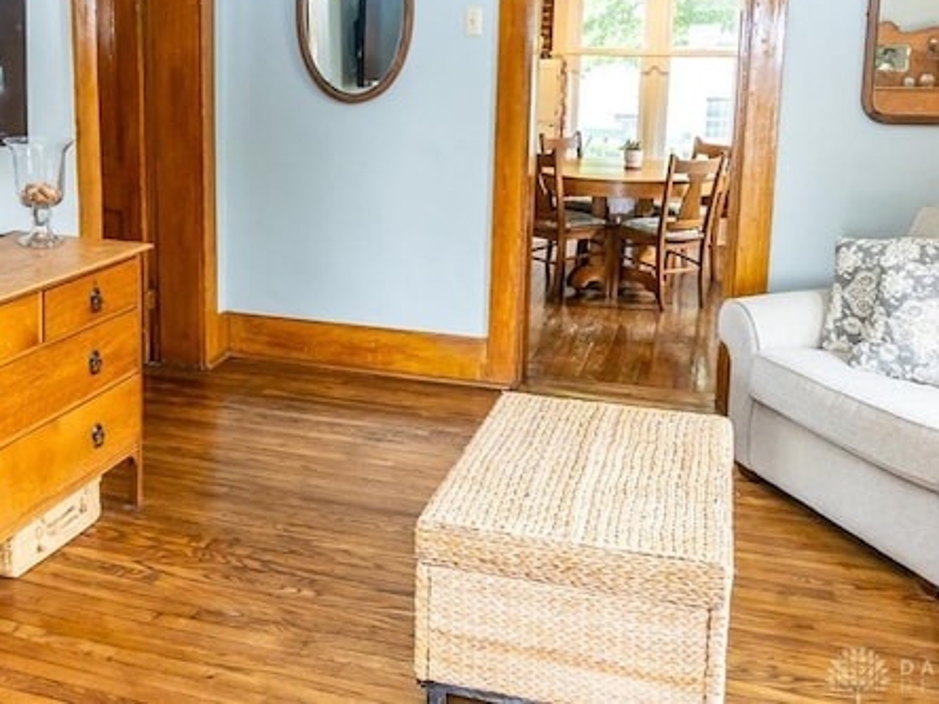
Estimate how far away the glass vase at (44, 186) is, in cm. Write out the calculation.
Edge pixels: (40, 139), (42, 247)
Physical span ≈ 29.3 cm
Span in pixels = √((42 - 40)² + (247 - 139)²) = 108 px
Focal length ≈ 1060 px
Distance = focal length × physical span / span in pixels = 1060 × 29.3 / 108 = 287.6 cm
